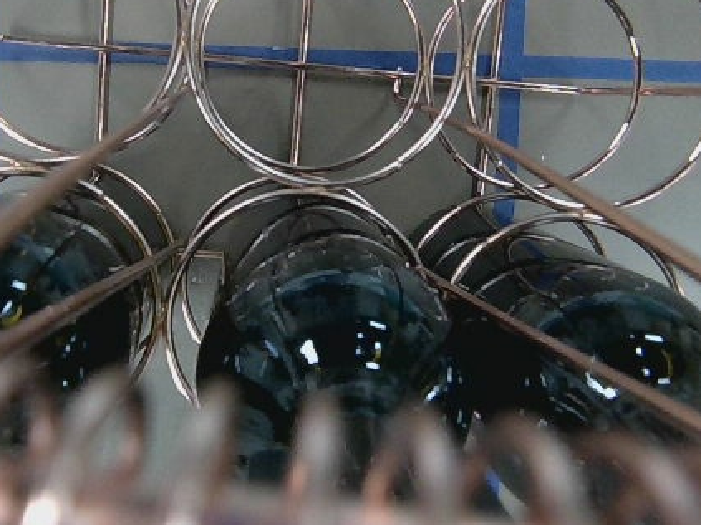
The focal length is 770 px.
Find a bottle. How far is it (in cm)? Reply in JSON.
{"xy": [325, 307], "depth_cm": 18.9}
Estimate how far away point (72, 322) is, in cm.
20.7
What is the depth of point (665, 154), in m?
0.36
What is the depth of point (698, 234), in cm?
36.7
